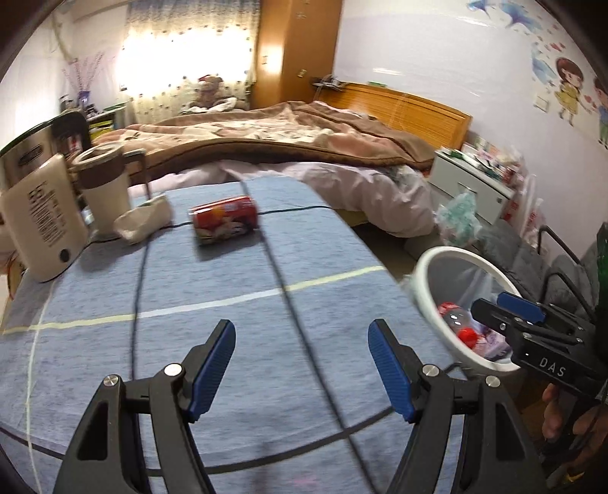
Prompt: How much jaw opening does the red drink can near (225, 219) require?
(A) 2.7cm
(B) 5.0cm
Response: (B) 5.0cm

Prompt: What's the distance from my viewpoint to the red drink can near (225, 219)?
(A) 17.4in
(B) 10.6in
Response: (B) 10.6in

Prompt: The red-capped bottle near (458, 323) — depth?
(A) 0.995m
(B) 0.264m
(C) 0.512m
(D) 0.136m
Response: (B) 0.264m

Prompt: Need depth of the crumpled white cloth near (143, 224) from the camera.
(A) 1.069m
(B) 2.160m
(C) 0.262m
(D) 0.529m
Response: (C) 0.262m

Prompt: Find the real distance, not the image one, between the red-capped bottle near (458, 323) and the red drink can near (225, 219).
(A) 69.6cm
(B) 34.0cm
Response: (B) 34.0cm

